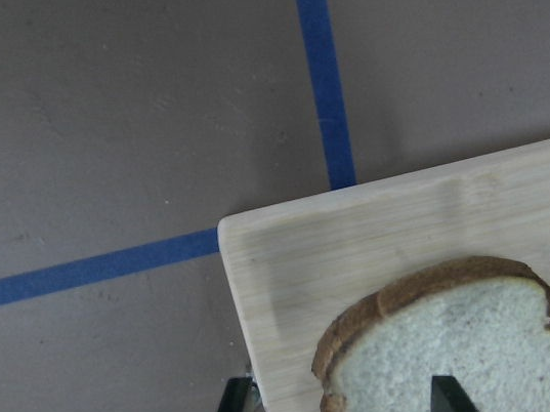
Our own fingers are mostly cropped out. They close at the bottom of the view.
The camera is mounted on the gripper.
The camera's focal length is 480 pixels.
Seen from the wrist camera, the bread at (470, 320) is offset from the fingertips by 4.8cm right.
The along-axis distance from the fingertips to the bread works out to 1.6cm.
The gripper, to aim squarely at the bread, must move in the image up.
